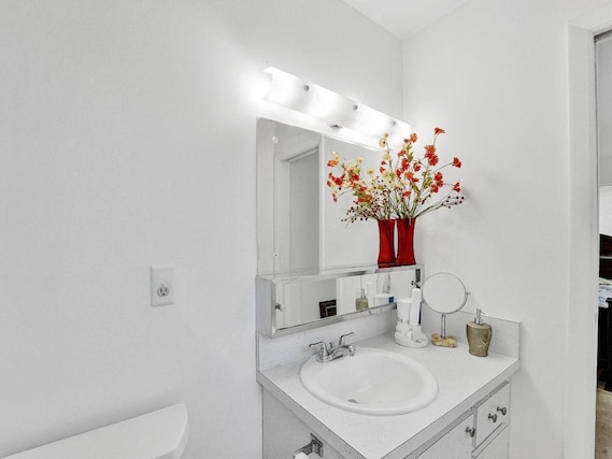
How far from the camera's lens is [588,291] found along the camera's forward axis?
4.06 feet

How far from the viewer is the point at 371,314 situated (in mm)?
1522

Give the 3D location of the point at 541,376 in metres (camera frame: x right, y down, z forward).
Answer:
(0.95, 0.60, 1.29)

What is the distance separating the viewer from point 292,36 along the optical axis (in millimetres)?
1317

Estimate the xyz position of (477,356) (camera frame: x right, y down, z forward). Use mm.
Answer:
(724, 539, 1344)

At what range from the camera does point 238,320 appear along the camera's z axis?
45.4 inches

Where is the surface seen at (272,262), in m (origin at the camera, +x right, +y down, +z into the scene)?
(-0.13, 0.13, 1.24)

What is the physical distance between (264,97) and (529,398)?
1.63 metres

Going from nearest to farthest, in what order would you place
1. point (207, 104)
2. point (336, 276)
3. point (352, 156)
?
point (207, 104) < point (336, 276) < point (352, 156)

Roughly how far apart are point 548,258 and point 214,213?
1.32 m

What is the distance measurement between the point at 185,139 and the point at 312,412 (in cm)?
95

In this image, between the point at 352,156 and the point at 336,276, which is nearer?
the point at 336,276

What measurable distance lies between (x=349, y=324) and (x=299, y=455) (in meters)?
0.70

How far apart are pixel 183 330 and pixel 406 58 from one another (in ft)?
5.85

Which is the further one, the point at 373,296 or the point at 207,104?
the point at 373,296

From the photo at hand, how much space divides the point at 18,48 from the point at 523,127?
174 centimetres

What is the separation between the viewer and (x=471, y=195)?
4.92ft

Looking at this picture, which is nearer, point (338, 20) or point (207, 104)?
point (207, 104)

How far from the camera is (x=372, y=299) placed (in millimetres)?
1508

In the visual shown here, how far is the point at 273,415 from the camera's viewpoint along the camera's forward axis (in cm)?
115

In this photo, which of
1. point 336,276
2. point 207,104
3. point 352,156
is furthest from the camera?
point 352,156

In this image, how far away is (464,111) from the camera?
153 centimetres

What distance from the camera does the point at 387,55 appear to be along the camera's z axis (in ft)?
5.62
